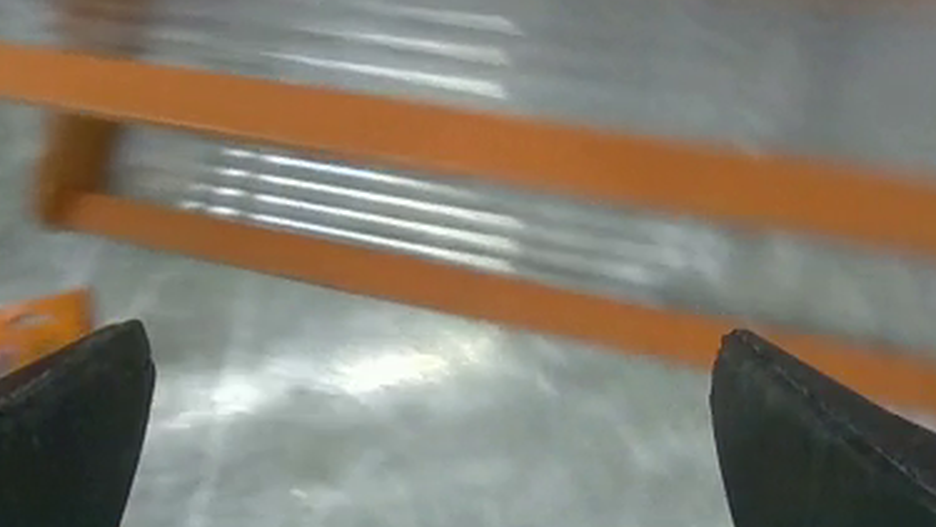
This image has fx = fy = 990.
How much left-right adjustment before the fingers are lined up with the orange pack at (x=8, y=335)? Laterally, the orange pack at (x=8, y=335) lies away from the gripper tips by 235 mm left.
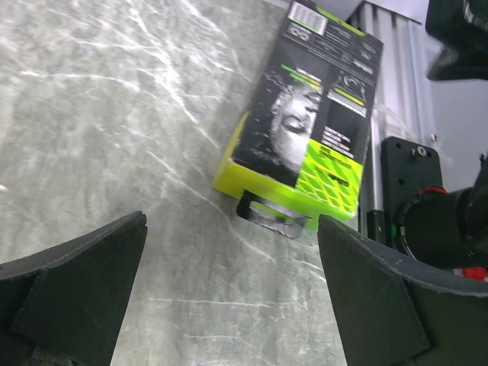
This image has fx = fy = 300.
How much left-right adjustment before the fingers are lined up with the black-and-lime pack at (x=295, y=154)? Laterally, the black-and-lime pack at (x=295, y=154) lies away from the gripper tips by 41 mm right.
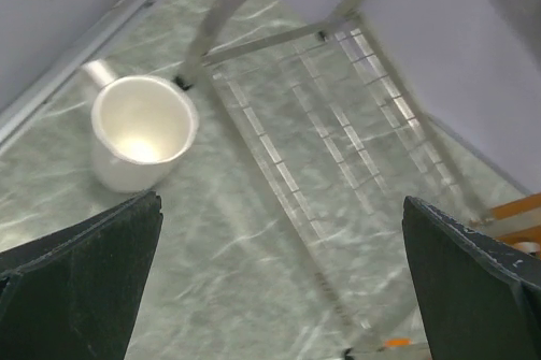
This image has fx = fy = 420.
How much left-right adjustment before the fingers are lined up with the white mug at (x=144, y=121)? Laterally, the white mug at (x=144, y=121) lies away from the gripper tips by 143 mm left.
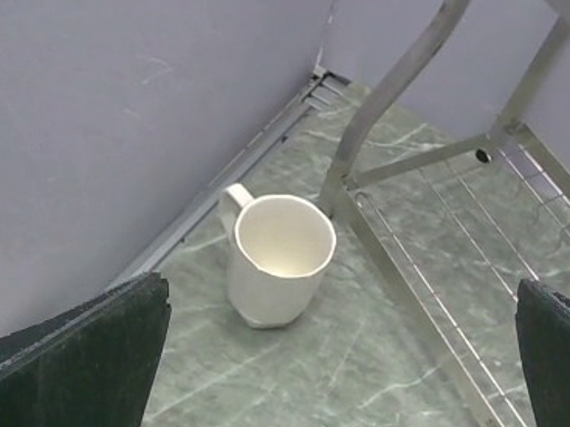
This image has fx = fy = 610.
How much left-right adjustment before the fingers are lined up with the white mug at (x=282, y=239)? Laterally, the white mug at (x=282, y=239) lies away from the gripper tips by 70 mm left.
